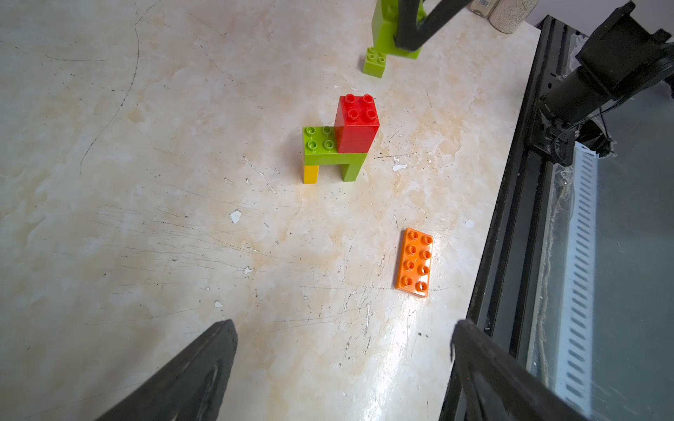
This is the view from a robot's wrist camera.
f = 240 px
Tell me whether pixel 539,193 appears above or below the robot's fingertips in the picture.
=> above
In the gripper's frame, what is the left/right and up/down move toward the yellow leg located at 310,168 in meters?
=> left by 0.031, then up by 0.003
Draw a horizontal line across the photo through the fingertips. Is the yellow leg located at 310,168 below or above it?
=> above
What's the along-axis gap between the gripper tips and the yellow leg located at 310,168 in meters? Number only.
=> 0.179
